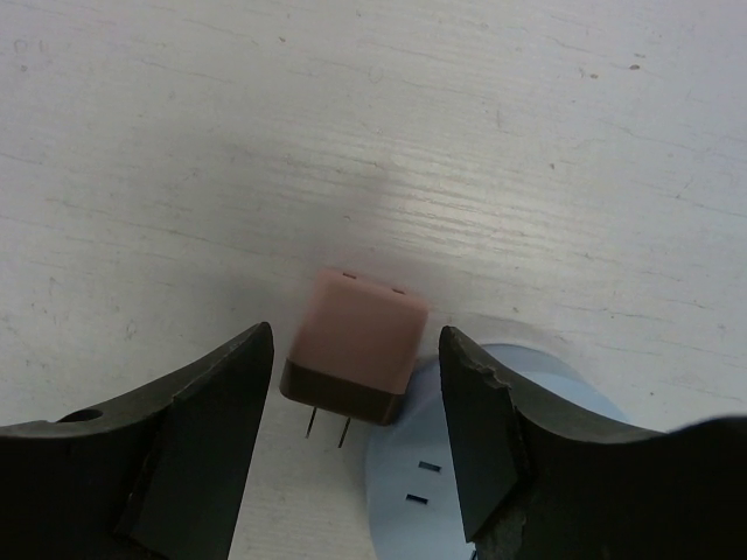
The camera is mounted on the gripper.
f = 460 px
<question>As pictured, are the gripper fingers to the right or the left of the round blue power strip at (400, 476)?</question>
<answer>left</answer>
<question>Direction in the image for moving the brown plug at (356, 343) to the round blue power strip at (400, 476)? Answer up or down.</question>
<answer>down</answer>
